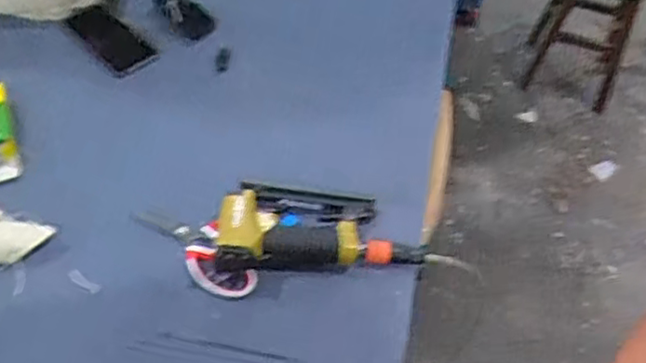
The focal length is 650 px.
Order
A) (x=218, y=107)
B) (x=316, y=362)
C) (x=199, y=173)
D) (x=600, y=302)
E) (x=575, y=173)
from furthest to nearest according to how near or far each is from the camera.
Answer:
(x=575, y=173), (x=600, y=302), (x=199, y=173), (x=218, y=107), (x=316, y=362)

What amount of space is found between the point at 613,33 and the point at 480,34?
1.144 ft

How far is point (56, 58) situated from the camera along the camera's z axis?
991 mm

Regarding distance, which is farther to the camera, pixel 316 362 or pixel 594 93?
pixel 594 93

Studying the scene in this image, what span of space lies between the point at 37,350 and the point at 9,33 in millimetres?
513

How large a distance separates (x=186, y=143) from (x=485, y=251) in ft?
2.721

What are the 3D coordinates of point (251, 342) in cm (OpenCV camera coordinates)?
(-8.1, 18.2, 74.1)

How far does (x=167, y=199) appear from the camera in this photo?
123.7 cm

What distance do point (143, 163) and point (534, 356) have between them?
971 mm

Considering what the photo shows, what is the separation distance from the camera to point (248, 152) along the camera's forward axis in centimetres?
119.8

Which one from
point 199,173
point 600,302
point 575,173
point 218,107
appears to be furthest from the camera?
point 575,173

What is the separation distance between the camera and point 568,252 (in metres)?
1.633

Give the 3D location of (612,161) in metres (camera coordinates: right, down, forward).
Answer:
(0.785, -0.054, 1.772)

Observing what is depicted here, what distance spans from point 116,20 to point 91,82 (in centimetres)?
15.9

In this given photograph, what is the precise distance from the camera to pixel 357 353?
2.458 ft

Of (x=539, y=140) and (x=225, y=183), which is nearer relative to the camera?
(x=225, y=183)

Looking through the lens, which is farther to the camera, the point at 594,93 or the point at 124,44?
the point at 594,93

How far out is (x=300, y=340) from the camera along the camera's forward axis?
2.452 feet

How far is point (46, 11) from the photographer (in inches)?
44.42

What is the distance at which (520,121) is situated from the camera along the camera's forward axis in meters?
1.864

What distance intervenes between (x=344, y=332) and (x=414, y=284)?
105 millimetres

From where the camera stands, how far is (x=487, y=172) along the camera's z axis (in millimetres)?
1814

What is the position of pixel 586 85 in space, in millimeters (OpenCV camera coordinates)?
(737, -269, 1829)
